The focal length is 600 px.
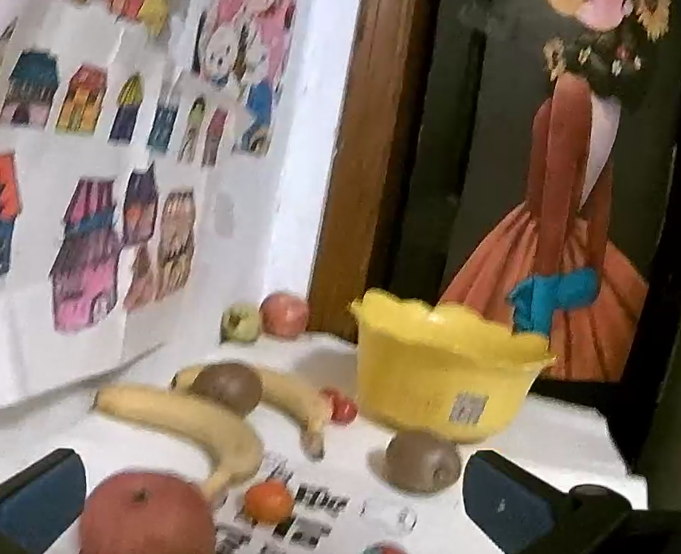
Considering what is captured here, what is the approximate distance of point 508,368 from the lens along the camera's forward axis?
49.5cm

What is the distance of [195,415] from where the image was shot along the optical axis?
0.432 metres

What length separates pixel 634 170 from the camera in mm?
1216

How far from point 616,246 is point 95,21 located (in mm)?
1193

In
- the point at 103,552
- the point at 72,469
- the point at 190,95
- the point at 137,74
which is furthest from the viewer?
the point at 190,95

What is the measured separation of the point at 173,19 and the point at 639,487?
0.593 metres

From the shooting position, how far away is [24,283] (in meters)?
0.342

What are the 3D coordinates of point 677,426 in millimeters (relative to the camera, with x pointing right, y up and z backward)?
(998, -414, -1487)

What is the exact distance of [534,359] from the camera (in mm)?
593

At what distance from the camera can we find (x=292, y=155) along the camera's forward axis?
2.740ft

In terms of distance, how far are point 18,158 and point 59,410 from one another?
0.635ft

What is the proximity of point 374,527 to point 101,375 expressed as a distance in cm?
25.0

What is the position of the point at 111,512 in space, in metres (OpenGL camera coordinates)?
(-0.105, -0.109, -0.244)

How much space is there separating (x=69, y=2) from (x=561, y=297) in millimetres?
1119

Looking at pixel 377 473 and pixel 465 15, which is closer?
pixel 377 473

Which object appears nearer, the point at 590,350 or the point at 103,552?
the point at 103,552

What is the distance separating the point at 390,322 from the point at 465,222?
49.0 centimetres

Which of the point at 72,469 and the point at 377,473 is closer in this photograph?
the point at 72,469

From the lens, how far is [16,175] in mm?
315

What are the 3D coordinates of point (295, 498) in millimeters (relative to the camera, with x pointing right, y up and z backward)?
(-29, -154, -392)

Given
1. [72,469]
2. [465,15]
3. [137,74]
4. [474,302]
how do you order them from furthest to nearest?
[474,302], [465,15], [137,74], [72,469]

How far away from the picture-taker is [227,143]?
24.38 inches

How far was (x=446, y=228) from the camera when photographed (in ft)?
3.536
